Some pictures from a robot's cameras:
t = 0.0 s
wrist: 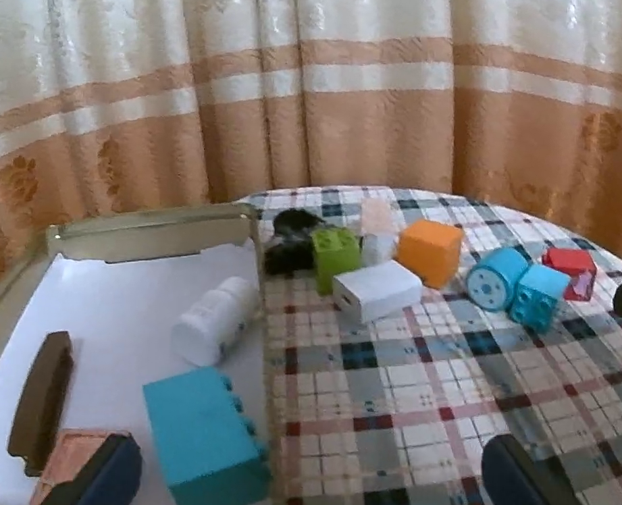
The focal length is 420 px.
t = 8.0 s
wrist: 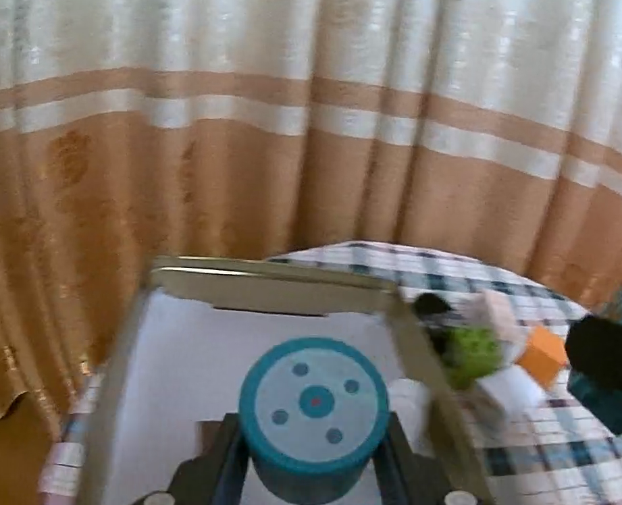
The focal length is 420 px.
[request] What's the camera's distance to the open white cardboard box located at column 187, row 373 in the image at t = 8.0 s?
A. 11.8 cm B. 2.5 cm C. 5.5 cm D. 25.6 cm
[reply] D. 25.6 cm
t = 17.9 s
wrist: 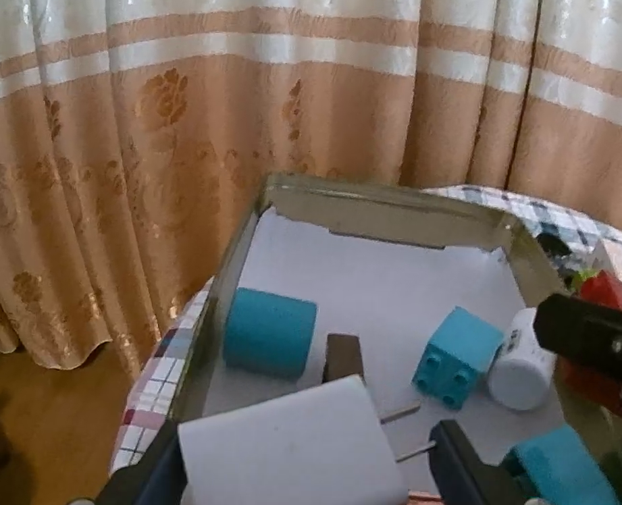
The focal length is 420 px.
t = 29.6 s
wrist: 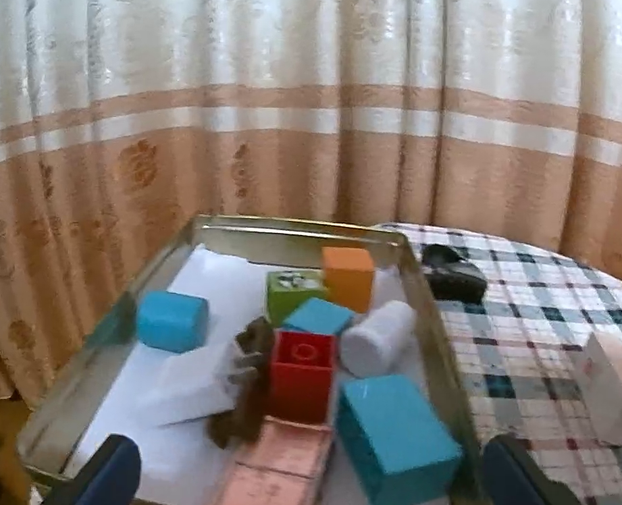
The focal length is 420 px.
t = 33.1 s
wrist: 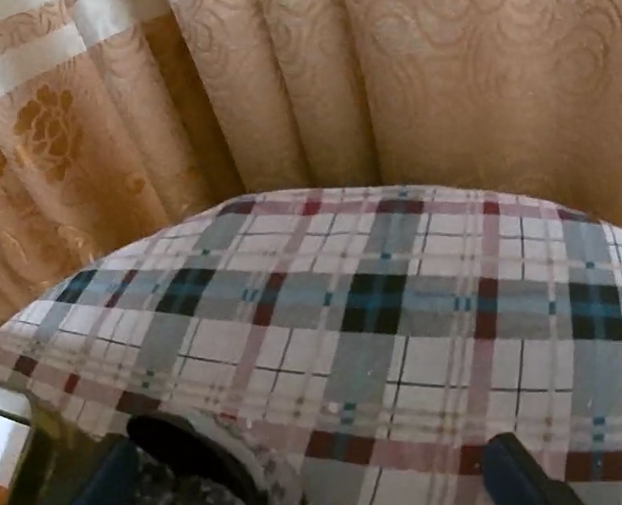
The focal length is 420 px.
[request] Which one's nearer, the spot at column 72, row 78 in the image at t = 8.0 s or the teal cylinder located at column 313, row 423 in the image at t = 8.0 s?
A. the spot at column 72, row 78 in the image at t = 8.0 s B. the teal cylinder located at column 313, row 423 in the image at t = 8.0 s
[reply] B. the teal cylinder located at column 313, row 423 in the image at t = 8.0 s
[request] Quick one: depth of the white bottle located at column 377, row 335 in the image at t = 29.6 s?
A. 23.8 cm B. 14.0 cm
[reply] A. 23.8 cm
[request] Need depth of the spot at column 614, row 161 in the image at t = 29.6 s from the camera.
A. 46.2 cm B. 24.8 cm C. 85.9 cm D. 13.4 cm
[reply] A. 46.2 cm
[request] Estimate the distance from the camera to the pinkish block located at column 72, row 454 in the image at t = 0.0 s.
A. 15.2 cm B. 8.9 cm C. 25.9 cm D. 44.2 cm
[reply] A. 15.2 cm
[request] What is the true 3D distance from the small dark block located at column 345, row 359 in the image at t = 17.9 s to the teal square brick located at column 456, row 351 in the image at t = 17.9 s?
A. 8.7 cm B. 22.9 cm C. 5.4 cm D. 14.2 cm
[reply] C. 5.4 cm
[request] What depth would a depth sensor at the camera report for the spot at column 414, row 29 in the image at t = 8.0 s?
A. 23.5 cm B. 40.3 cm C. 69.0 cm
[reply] B. 40.3 cm
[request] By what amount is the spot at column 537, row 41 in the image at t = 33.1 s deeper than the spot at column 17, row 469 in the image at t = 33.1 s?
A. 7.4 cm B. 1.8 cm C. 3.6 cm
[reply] A. 7.4 cm
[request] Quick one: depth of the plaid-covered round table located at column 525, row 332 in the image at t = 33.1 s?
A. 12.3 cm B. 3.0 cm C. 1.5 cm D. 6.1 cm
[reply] A. 12.3 cm
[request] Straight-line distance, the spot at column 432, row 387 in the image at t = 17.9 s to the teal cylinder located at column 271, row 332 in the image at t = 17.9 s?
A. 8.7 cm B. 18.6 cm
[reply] A. 8.7 cm
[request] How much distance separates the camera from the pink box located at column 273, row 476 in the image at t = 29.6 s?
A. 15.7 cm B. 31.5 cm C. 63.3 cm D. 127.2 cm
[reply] A. 15.7 cm
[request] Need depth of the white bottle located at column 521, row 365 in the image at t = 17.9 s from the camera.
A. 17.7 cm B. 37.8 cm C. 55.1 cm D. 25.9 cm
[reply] A. 17.7 cm
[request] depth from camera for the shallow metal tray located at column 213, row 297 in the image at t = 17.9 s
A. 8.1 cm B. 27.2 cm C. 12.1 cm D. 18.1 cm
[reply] D. 18.1 cm
